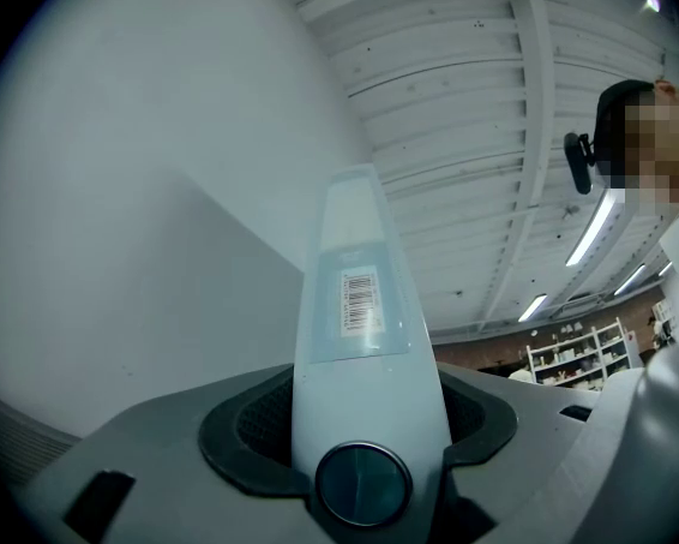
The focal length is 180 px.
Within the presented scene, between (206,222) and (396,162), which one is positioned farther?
(396,162)

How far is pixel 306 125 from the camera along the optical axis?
391 mm

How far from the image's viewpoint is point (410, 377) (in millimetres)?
70

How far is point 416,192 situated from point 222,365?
173.2 centimetres

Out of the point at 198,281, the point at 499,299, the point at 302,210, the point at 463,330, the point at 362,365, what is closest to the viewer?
the point at 362,365

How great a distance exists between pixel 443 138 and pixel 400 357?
158.6 centimetres

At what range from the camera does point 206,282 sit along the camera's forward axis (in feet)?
0.524

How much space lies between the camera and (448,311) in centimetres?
331.5

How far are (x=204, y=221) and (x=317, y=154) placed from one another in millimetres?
364

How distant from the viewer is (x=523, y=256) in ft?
5.606

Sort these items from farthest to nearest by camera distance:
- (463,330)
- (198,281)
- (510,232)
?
(463,330) → (510,232) → (198,281)

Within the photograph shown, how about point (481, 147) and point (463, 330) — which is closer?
point (481, 147)

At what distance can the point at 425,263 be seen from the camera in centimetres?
223.6

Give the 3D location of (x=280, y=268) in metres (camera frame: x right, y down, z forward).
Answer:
(-0.085, -0.005, 0.255)

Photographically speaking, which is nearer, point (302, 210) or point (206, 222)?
point (206, 222)

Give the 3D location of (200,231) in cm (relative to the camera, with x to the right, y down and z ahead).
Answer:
(-14.1, -4.1, 16.1)

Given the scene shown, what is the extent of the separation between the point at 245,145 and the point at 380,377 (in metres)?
0.315

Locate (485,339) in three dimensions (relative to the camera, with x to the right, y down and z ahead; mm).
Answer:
(3639, 1705, 3571)

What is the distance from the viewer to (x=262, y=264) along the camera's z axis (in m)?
0.227

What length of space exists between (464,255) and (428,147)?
1.467 m

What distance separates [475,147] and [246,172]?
1624 mm

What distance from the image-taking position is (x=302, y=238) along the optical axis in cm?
31.6

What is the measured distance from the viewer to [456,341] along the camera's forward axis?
385.6 centimetres
